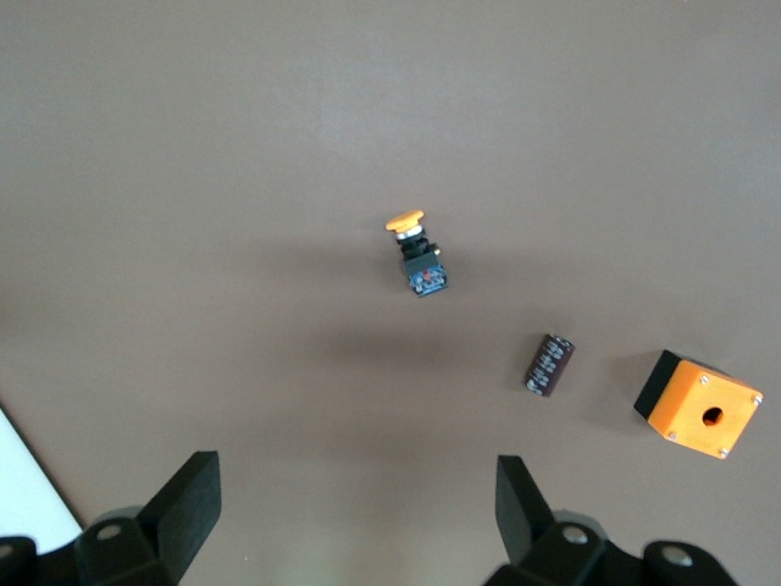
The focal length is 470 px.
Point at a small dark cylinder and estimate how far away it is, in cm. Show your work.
Pixel: (550, 365)
Opposite edges: (534, 392), (561, 337)
Apparent size = sqrt((561 - 534)**2 + (392 - 337)**2) = 61 px
Actual size ~ 6.4 cm
Depth = focal length * actual size / apparent size = 470 * 6.4 / 61 = 49.3 cm
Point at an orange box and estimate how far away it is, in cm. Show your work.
Pixel: (699, 405)
Opposite edges: (677, 443), (714, 370)
Apparent size = sqrt((714 - 677)**2 + (443 - 370)**2) = 82 px
Actual size ~ 8.1 cm
Depth = focal length * actual size / apparent size = 470 * 8.1 / 82 = 46.4 cm
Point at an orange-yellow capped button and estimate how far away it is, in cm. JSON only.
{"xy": [419, 256], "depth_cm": 46.1}
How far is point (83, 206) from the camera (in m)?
0.473
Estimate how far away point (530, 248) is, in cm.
48.5
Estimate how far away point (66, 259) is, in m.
0.486
